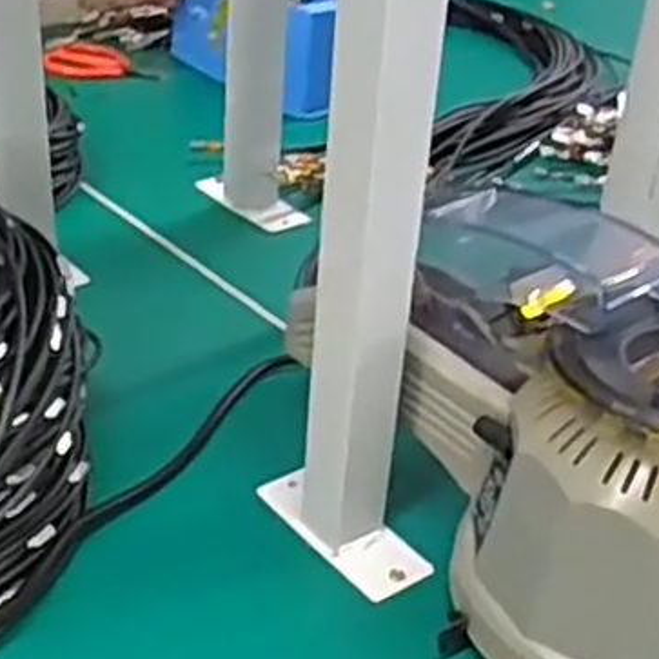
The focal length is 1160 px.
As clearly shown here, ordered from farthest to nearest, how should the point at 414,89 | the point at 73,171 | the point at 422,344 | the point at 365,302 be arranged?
the point at 73,171 > the point at 422,344 > the point at 365,302 > the point at 414,89

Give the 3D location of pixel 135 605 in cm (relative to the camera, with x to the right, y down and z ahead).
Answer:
(-9.0, 12.8, 53.2)

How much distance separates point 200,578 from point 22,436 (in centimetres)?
10.9

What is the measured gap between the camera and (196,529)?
0.577 meters

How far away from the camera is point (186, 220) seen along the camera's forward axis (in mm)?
880

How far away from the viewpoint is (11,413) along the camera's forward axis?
50.3cm

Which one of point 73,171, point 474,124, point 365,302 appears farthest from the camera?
point 474,124

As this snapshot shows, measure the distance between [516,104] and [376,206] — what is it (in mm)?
625

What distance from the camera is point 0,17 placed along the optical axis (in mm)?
714

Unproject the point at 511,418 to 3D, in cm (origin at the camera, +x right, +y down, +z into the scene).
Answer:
(8.0, 3.9, 51.0)

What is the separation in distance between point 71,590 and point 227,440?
0.444ft

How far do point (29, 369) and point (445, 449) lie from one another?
7.75 inches

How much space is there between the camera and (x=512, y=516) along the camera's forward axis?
489 mm

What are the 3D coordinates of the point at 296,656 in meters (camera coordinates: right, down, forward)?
(-0.015, 0.147, 0.513)

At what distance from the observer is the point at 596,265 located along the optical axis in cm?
59.7

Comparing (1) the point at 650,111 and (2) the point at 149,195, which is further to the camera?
(2) the point at 149,195

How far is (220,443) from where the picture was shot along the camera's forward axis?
2.086 feet

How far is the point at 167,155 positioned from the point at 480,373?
0.522 metres

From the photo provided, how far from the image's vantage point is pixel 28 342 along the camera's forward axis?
52.9 centimetres

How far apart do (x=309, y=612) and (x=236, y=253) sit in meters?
0.353

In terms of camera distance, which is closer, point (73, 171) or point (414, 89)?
point (414, 89)

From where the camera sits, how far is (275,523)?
58.7 cm

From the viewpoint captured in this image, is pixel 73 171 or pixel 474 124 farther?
pixel 474 124
